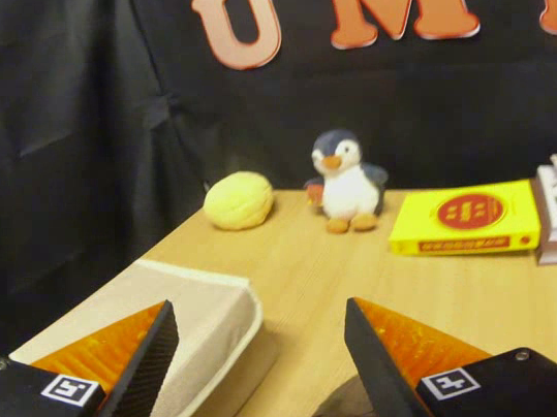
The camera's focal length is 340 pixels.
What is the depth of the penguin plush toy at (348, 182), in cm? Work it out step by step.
True size ≈ 14.4 cm
Edge pixels: (318, 178), (383, 187)
Apparent size = sqrt((383 - 318)^2 + (187 - 178)^2) = 66 px
Depth = focal length * true size / apparent size = 340 * 14.4 / 66 = 74.2 cm
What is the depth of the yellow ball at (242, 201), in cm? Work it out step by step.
True size ≈ 17.4 cm
Edge pixels: (207, 219), (271, 187)
Apparent size = sqrt((271 - 207)^2 + (219 - 187)^2) = 72 px
Depth = focal length * true size / apparent size = 340 * 17.4 / 72 = 82.2 cm
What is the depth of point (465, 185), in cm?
76.6
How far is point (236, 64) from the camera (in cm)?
101.0
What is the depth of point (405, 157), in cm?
83.6
